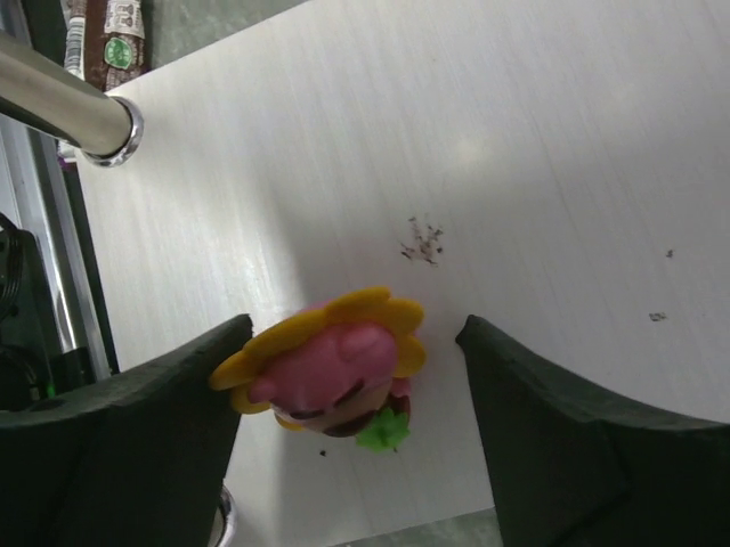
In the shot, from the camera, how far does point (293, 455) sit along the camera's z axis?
0.528 ft

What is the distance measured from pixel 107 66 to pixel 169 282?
158 millimetres

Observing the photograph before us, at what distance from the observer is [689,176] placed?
0.143 m

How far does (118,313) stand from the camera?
0.180 meters

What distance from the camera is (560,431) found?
73 mm

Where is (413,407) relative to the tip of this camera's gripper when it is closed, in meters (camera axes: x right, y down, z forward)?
(0.019, 0.028, 0.005)

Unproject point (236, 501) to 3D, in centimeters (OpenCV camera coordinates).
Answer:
(-5.0, 8.5, 16.3)

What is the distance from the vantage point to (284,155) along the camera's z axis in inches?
6.79

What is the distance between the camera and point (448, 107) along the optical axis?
0.528 feet

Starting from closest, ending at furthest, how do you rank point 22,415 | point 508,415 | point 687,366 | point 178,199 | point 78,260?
point 22,415, point 508,415, point 687,366, point 178,199, point 78,260

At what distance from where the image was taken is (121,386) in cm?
8.6

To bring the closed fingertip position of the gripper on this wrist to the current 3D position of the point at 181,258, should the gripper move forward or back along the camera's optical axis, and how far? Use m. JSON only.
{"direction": "forward", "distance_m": 0.028}

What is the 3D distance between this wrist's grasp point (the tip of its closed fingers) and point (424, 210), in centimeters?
4.8

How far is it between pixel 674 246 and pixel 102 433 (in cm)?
16.0

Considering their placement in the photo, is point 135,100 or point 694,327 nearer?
point 694,327

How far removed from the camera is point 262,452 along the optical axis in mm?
163

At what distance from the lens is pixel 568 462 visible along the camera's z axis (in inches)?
2.76

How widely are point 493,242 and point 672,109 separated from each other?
72 mm

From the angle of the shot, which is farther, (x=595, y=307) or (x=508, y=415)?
(x=595, y=307)

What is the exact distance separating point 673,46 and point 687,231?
6.2 centimetres

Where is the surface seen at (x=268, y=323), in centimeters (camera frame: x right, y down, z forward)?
(-3.9, 1.9, 16.7)

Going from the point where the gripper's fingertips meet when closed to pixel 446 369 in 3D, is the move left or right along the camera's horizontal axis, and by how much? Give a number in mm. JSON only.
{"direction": "right", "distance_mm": 30}

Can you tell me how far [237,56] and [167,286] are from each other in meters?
0.097

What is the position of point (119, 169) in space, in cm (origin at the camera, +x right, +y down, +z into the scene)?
(-10.7, -4.3, 18.7)

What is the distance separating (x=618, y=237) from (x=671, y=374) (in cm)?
4.6

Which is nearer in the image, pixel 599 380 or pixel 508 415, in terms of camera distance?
pixel 508 415

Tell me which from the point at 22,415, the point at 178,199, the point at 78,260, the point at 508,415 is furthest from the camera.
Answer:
the point at 78,260
